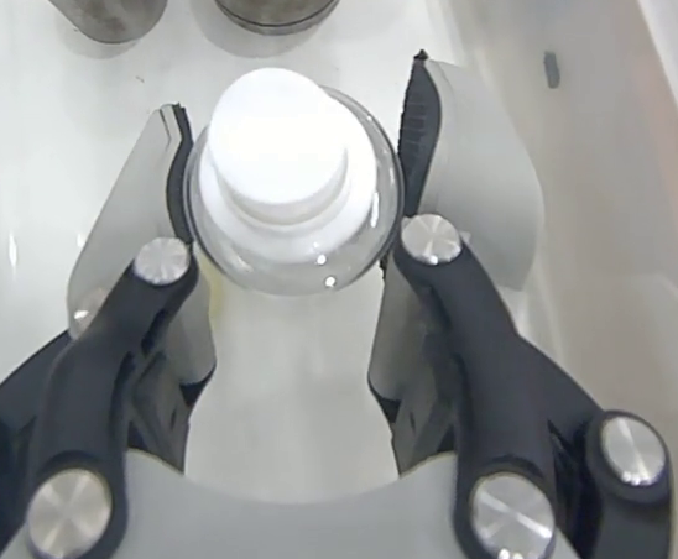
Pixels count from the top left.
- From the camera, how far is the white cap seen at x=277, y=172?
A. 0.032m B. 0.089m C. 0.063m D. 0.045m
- B
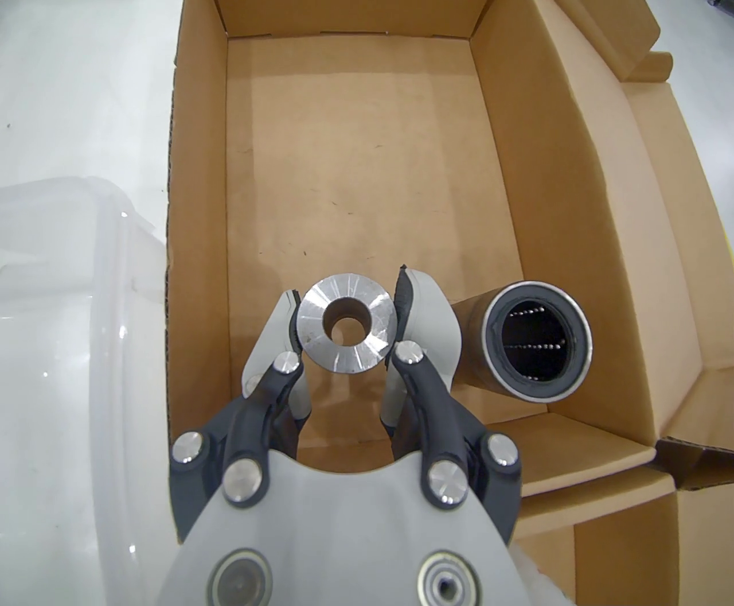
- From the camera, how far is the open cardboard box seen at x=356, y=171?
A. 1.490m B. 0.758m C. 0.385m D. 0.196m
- D
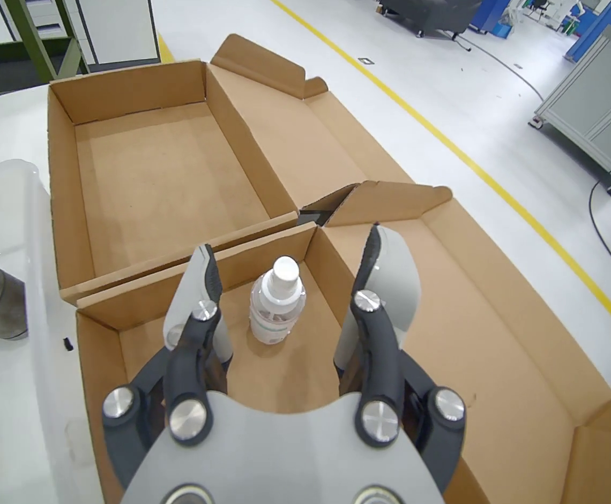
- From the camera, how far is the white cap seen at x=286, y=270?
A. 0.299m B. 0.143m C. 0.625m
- B
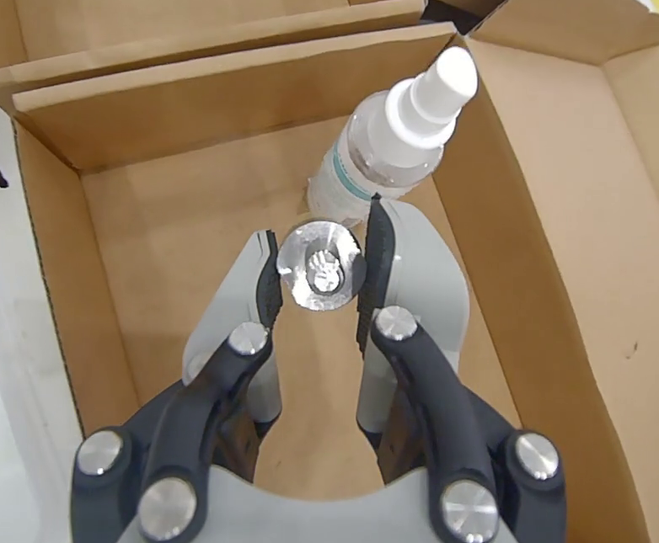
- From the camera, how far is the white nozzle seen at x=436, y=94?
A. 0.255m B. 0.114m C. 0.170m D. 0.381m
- B
